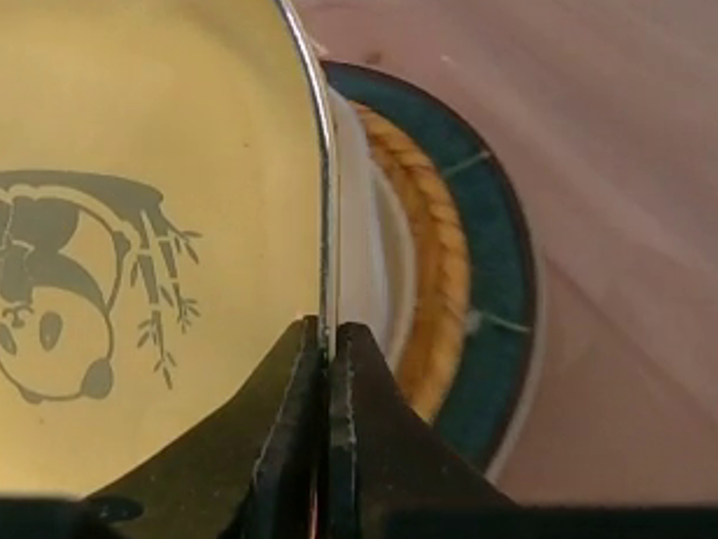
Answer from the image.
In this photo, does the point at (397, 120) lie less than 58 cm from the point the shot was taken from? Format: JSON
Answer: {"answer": true}
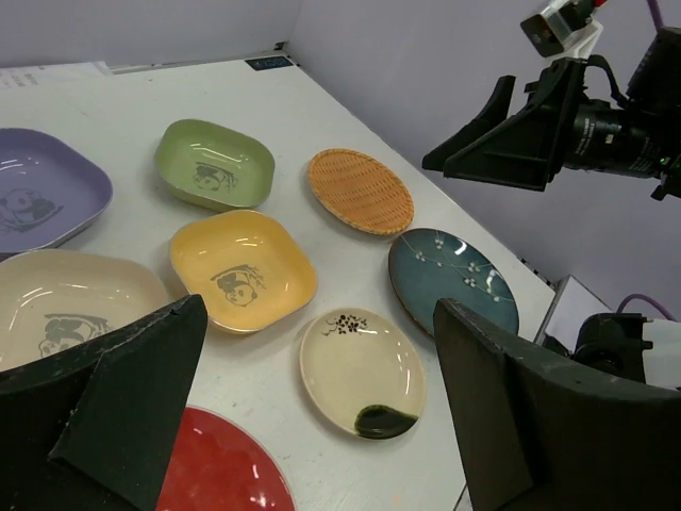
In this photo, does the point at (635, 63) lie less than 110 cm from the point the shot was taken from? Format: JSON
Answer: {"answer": true}
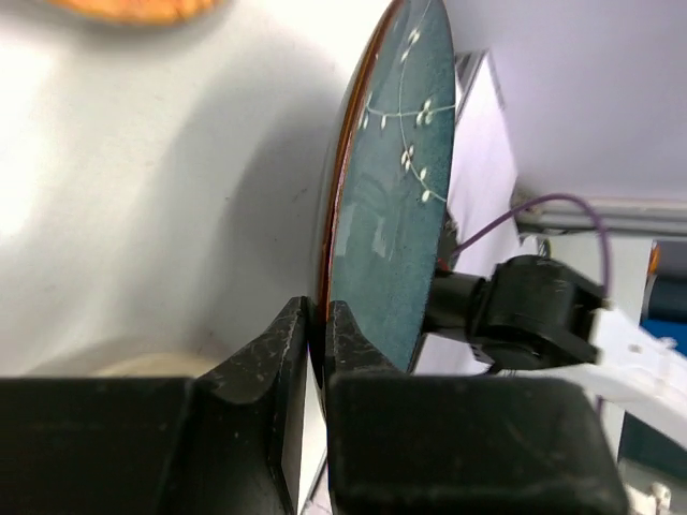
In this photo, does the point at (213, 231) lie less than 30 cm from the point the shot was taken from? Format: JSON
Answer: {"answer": true}
